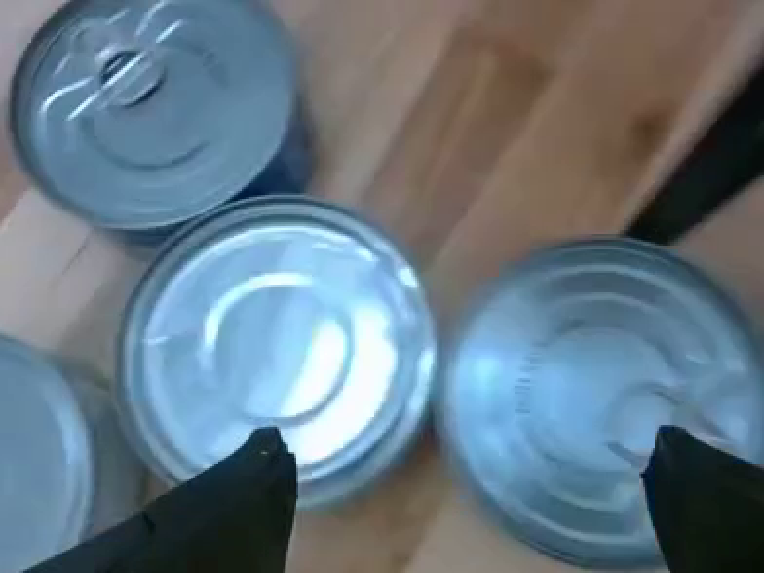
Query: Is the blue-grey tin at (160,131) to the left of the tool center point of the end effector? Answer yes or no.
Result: Yes
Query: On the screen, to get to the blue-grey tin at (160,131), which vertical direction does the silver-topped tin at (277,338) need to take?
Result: up
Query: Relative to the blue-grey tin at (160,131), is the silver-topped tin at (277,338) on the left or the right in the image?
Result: right
